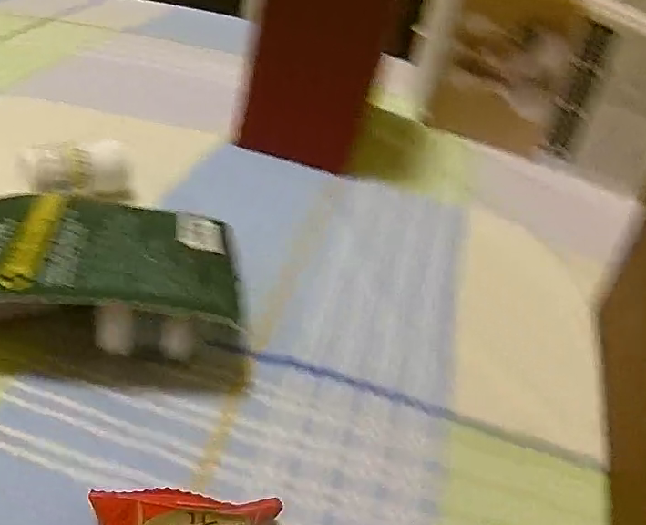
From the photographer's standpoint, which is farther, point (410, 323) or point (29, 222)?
point (410, 323)

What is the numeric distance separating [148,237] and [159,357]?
4.6cm

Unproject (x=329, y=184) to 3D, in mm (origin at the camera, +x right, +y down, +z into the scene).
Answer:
(4, -42, 367)

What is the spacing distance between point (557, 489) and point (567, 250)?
7.52 inches

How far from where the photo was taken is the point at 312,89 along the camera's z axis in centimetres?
35.8

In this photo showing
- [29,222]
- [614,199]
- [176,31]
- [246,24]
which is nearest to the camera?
[29,222]

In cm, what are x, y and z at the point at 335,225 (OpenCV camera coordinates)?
(0.6, -1.8, 33.3)

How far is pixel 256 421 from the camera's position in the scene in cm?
21.4

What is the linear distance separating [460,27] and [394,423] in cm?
31.6

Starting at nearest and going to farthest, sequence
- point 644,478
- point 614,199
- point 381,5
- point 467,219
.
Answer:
1. point 644,478
2. point 381,5
3. point 467,219
4. point 614,199

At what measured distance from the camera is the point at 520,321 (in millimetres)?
305

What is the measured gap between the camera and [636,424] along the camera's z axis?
0.229 meters

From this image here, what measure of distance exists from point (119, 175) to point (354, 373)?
0.142 meters

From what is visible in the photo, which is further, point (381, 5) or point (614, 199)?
point (614, 199)

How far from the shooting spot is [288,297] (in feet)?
0.898

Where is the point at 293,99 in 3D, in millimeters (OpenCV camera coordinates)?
(-13, -88, 362)

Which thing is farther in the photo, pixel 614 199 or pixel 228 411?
pixel 614 199

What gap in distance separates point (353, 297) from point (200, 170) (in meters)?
0.115

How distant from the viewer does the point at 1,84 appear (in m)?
0.403

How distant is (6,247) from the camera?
0.215 metres

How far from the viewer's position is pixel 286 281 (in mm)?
283

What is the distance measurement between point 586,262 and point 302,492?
253 mm

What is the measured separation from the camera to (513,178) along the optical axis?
448 mm
